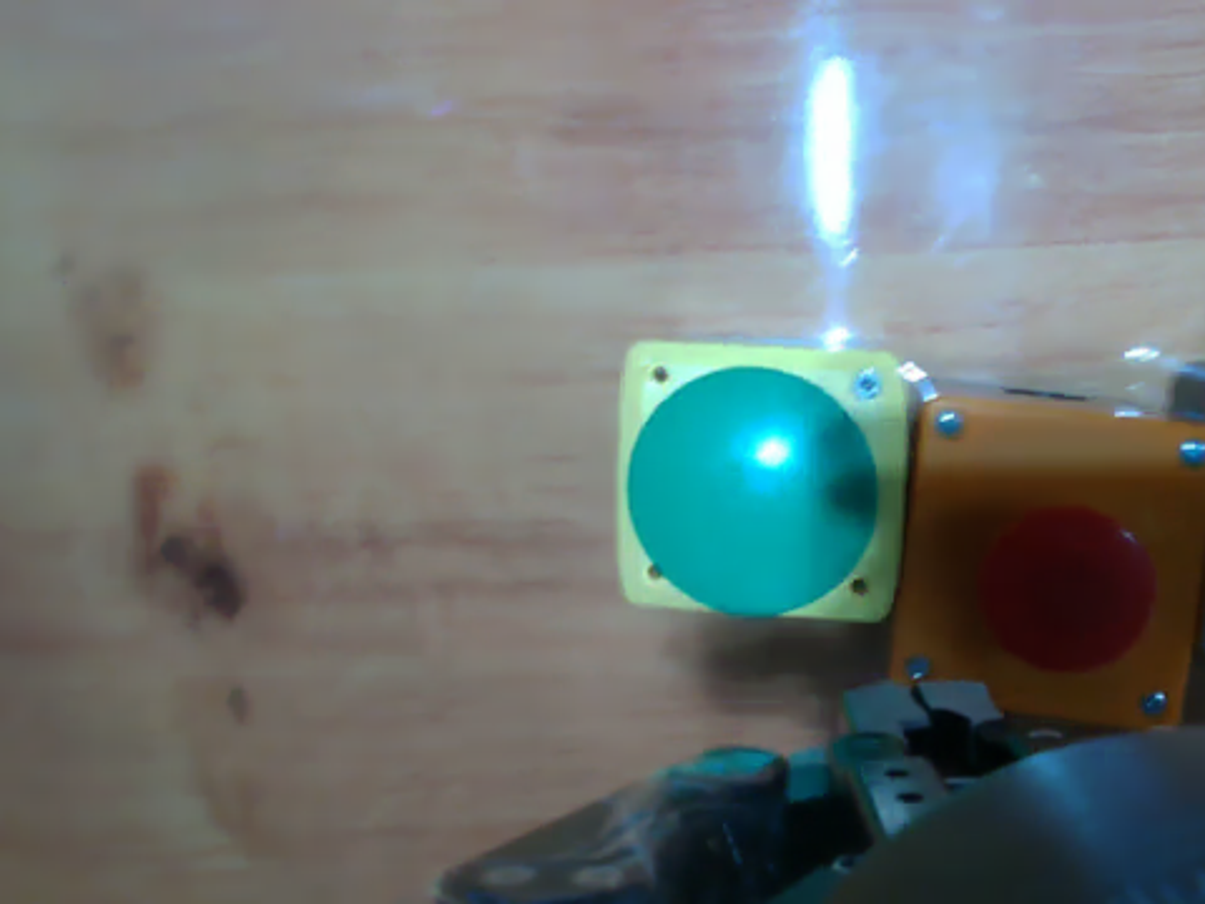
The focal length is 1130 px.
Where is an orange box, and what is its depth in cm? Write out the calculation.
Location: (1063, 490)
Edge pixels: (1027, 714), (1079, 405)
Size in pixels = √((1079 − 1027)² + (714 − 405)²) = 313 px
Physical size ≈ 7.1 cm
Depth = focal length × physical size ÷ size in pixels = 1130 × 7.1 ÷ 313 = 25.6 cm
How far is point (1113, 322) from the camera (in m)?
0.330
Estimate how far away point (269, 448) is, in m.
0.361
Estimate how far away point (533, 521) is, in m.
0.356
